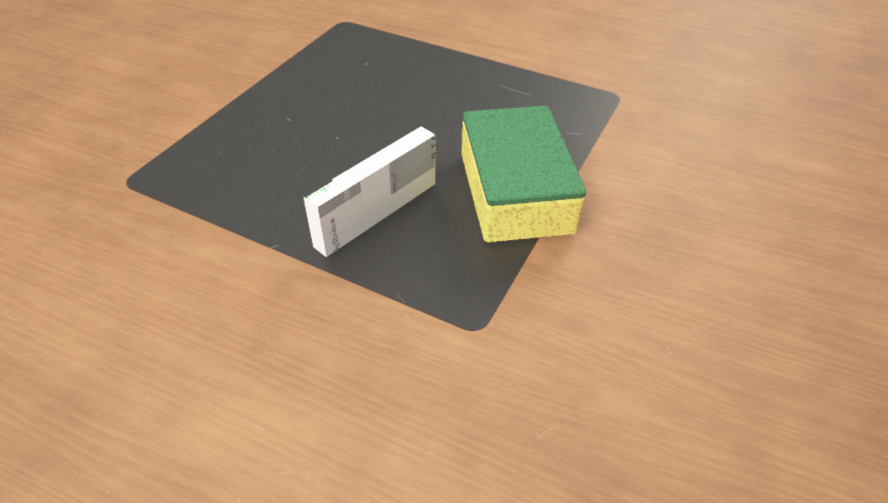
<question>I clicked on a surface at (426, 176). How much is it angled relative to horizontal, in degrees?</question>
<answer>90°</answer>
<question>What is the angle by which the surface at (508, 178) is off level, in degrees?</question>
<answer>0°</answer>
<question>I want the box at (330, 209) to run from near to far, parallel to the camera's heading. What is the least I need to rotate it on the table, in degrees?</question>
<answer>43°</answer>
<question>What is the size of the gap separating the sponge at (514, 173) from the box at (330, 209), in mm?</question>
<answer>25mm</answer>
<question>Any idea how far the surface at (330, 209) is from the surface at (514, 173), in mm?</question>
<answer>120mm</answer>
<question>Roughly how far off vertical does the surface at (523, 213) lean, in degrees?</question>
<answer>0°</answer>
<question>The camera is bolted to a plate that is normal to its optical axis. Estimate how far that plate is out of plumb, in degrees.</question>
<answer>46°</answer>
